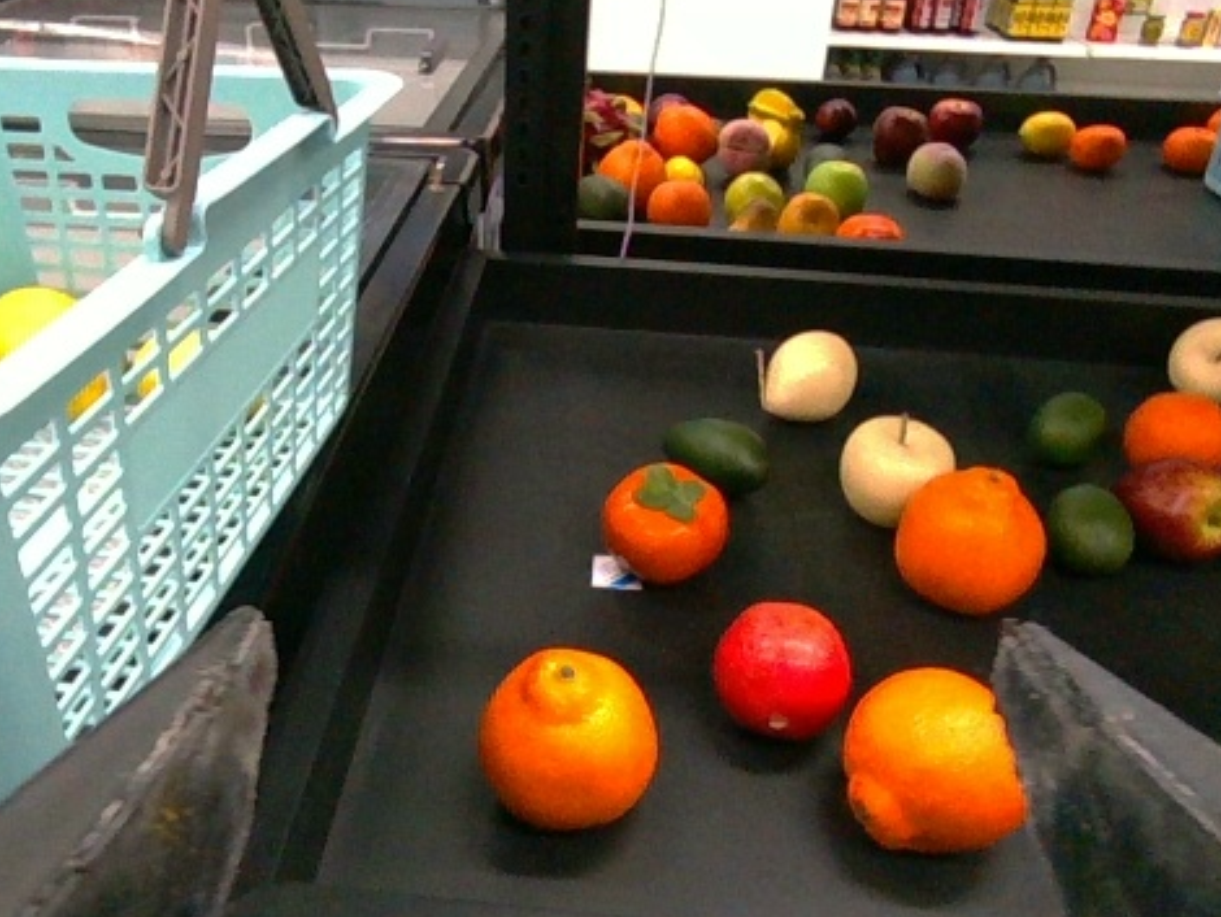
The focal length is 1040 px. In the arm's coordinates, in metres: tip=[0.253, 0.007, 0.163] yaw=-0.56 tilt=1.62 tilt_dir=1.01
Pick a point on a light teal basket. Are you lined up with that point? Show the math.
Light teal basket: at (22, 479)
Where the gripper would land if lowered vertically: below the picture
Error right in the picture ≈ -0.147 m
Error up in the picture ≈ 0.164 m
Picture right, in the arm's axes = (cos(yaw), sin(yaw)) = (cos(-0.56), sin(-0.56)) = (0.847, -0.531)
Picture up, in the arm's axes = (-sin(yaw), cos(yaw)) = (0.531, 0.847)
Move = error right × picture right + error up × picture up = -0.147 × (0.847, -0.531) + 0.164 × (0.531, 0.847) = (-0.037, 0.217) m
New position = tip + move = (0.253, 0.007) + (-0.037, 0.217) = (0.216, 0.224) m
Distance to move = √((-0.037)² + 0.217²) = 0.220 m
Lined up (within 0.02 m)? 0.220 ≥ 0.02, so no
